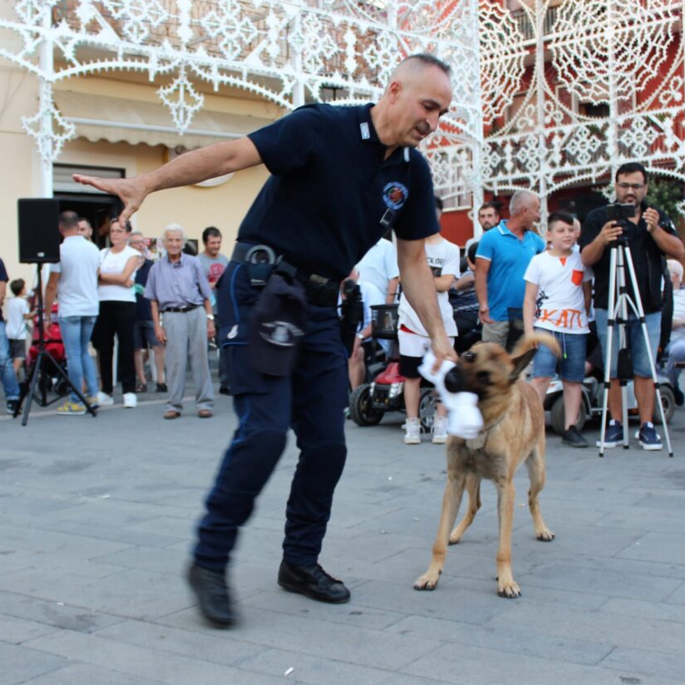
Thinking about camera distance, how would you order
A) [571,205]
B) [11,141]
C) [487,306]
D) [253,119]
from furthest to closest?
[571,205] > [253,119] > [11,141] > [487,306]

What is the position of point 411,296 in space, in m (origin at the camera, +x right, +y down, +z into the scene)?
(0.29, -0.20, 4.19)

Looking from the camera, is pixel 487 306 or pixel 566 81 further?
pixel 566 81

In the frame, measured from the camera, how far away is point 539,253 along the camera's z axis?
8.20 metres

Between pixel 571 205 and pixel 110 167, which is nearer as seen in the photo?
pixel 110 167

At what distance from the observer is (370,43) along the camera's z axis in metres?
16.0

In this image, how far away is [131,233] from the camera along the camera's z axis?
41.6 feet

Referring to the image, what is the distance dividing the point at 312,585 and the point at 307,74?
39.8 ft

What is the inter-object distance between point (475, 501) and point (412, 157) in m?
1.79

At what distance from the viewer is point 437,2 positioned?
669 inches

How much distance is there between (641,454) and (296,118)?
15.7ft

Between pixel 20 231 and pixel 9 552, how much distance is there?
5.60m

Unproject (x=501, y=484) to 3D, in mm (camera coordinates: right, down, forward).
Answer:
(674, 605, 4164)

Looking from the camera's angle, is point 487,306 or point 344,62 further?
point 344,62

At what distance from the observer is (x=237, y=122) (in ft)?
59.5

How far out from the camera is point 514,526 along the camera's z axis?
16.9 feet

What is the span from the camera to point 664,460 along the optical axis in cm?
711

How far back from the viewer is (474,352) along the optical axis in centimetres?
396

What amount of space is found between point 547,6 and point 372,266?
1725cm

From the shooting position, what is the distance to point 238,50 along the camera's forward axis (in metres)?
14.0

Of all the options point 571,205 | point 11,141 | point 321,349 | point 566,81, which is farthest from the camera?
point 571,205

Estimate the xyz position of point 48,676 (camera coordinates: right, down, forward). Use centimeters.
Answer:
(-94, 106, 308)

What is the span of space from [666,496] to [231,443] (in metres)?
3.28
